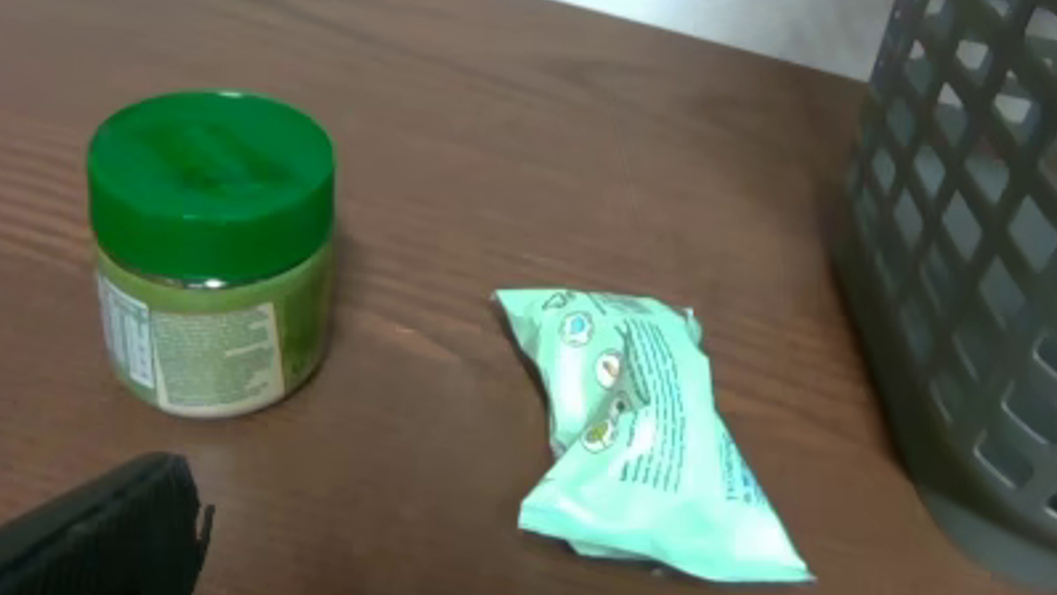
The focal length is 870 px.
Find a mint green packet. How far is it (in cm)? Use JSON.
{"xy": [646, 492], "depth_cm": 24.0}
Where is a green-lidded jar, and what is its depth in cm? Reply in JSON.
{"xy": [216, 158], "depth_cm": 24.4}
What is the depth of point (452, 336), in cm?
32.5
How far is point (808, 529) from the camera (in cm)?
29.1
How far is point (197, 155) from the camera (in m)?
0.242
